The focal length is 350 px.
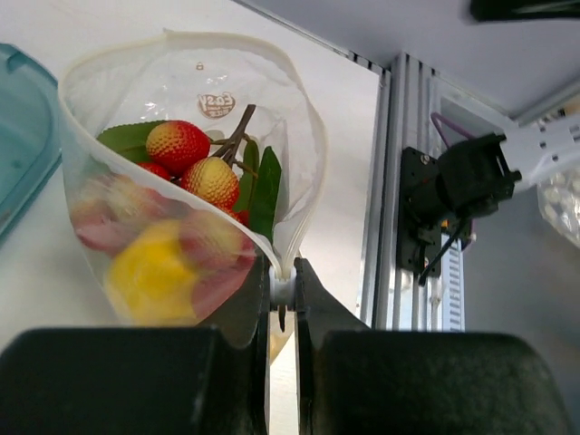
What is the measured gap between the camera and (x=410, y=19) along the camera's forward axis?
585 mm

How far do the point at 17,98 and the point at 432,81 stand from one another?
61.9cm

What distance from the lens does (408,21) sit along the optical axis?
589 millimetres

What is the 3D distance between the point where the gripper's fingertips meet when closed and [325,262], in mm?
290

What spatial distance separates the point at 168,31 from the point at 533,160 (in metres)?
0.467

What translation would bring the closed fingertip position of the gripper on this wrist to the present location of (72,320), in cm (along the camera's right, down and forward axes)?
(-19.4, 7.0, 16.4)

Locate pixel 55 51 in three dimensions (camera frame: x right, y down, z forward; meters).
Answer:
(-0.264, -0.190, 0.392)

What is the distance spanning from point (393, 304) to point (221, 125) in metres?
0.325

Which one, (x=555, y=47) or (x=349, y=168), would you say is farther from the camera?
(x=555, y=47)

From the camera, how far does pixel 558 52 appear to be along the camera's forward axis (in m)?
0.594

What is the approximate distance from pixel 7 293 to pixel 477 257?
57.9 cm

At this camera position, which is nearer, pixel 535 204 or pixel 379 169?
pixel 379 169

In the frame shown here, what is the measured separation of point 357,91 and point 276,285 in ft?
1.667

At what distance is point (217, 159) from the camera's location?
0.208 metres

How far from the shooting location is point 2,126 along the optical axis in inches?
13.55

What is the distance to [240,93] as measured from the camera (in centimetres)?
24.3

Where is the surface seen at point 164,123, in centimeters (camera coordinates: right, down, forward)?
(-7.9, -6.0, 21.8)

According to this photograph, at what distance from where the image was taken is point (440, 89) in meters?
0.645

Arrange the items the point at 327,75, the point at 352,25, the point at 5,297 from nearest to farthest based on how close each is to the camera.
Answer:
the point at 5,297 → the point at 327,75 → the point at 352,25

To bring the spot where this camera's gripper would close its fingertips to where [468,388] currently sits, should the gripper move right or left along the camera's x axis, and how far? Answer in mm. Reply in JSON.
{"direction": "right", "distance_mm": 17}

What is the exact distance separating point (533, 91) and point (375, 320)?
56.3 cm

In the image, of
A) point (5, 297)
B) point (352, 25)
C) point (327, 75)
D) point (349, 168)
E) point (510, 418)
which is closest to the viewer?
point (510, 418)

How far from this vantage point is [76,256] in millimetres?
331

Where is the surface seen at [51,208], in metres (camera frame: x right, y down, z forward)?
(-0.231, -0.011, 0.337)

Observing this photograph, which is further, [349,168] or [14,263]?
[349,168]

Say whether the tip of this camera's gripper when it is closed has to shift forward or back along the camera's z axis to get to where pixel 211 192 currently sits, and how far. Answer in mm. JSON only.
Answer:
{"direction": "forward", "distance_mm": 52}

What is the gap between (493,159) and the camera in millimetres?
391
